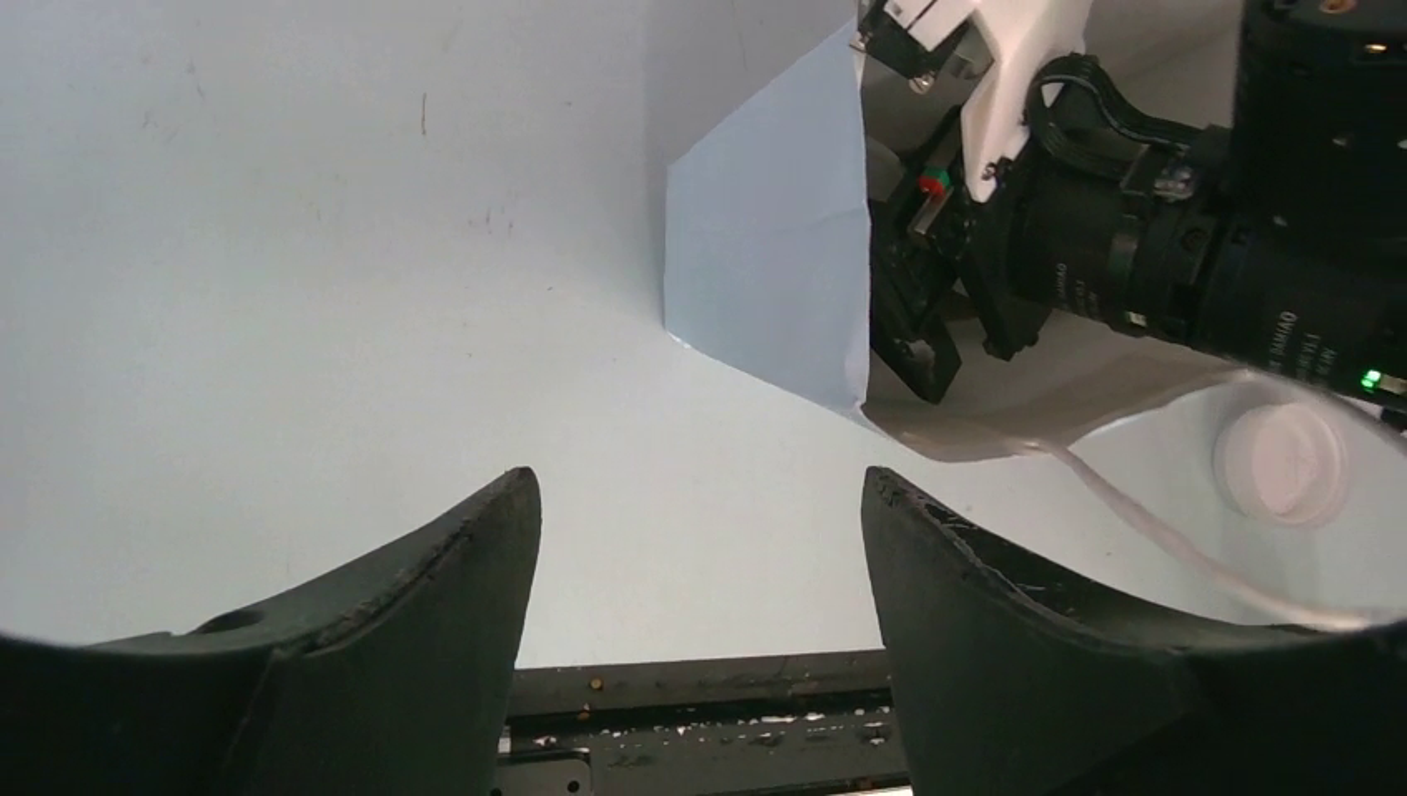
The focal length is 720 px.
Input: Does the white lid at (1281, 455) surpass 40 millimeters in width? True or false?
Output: True
